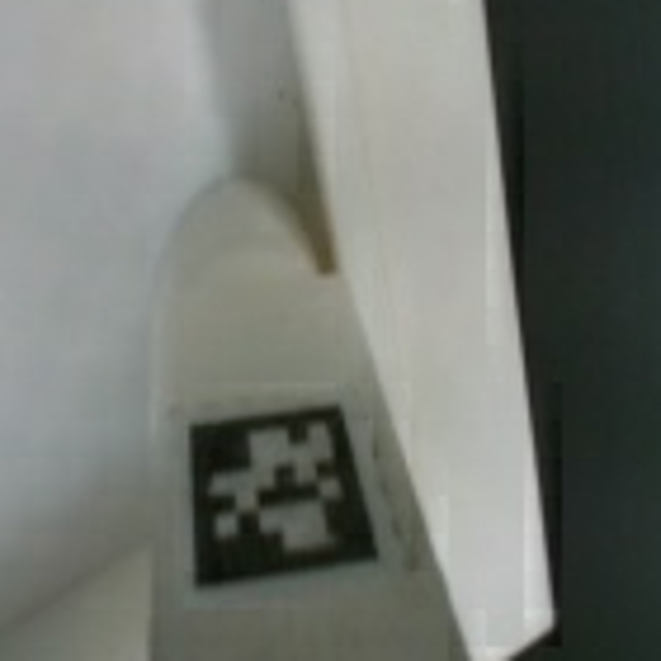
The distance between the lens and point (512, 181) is 16 cm.
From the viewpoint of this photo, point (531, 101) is 15 cm away.
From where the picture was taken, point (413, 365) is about 13 cm away.
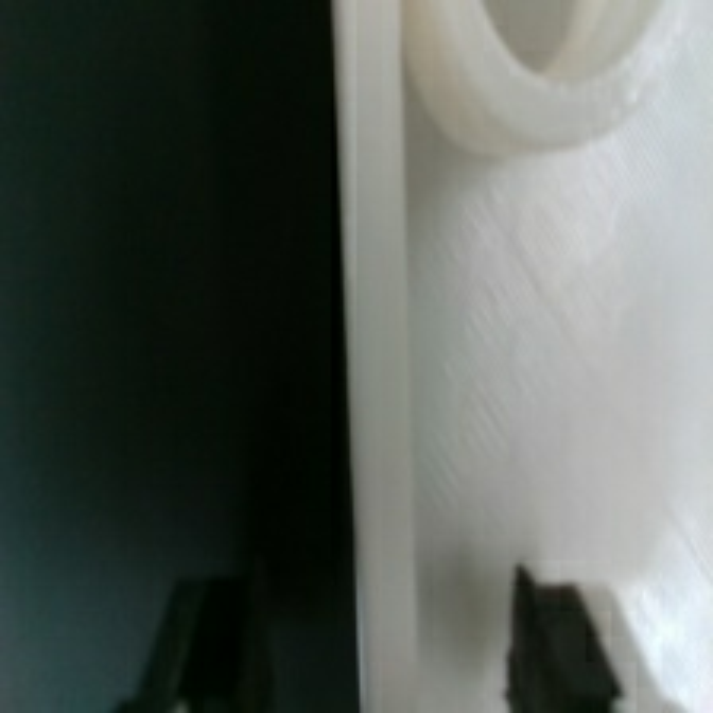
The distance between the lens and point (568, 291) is 10 cm.
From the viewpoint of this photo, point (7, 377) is 9 cm away.
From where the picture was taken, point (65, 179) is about 9 cm away.
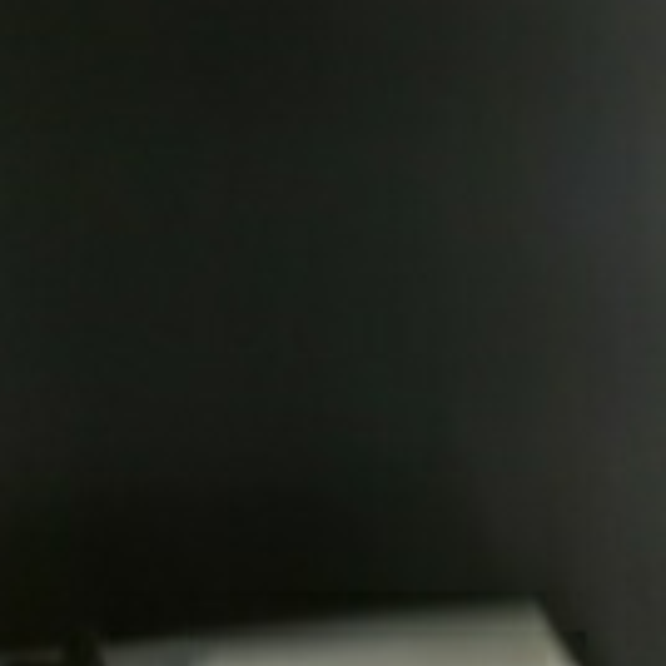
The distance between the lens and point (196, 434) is 17 cm.
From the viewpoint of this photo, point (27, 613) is 17 cm away.
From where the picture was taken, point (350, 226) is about 17 cm away.
